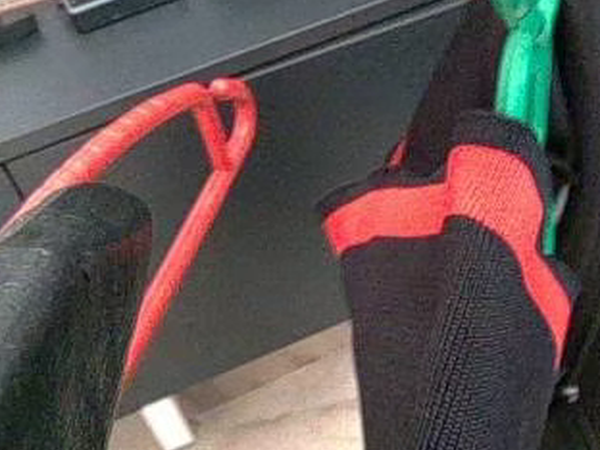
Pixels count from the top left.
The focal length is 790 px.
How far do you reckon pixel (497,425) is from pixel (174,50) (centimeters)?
~44.4 cm
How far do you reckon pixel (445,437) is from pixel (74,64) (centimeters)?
~47.4 cm
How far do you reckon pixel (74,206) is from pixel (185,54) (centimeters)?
~45.1 cm
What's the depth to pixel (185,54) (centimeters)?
It's about 52.2 cm away.
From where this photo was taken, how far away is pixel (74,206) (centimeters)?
Close to 8.8 cm.
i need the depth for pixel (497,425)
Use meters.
Looks like 0.125 m.
